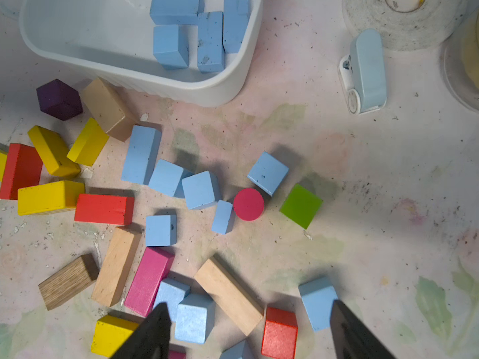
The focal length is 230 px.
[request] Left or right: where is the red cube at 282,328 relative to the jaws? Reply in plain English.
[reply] Pretty sure it's right.
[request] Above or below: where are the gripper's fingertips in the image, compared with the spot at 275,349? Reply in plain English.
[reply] In the image, the gripper's fingertips are above the spot at 275,349.
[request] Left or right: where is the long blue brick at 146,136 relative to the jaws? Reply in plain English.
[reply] Pretty sure it's left.
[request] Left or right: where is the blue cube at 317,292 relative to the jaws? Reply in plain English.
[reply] Pretty sure it's right.
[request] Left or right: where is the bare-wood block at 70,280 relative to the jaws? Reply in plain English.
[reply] Pretty sure it's left.
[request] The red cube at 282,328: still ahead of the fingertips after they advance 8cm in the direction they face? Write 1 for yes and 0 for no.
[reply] 0
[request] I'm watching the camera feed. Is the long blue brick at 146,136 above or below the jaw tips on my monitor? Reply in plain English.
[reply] In the frame, the long blue brick at 146,136 is above the jaw tips.
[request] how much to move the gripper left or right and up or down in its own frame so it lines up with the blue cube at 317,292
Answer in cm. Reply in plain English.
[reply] It's 6.4cm right and 8.4cm down in the gripper's frame.
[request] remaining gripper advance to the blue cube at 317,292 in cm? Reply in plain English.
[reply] 7.7cm along the approach axis.
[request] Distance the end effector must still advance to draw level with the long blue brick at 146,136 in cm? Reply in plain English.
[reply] The long blue brick at 146,136: 18.7cm.
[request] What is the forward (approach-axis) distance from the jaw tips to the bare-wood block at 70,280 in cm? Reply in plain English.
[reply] Roughly 11.2cm ahead of the tips.
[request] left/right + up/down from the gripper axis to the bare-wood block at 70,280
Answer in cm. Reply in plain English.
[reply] Move the gripper 19.2cm left and 11.3cm down.
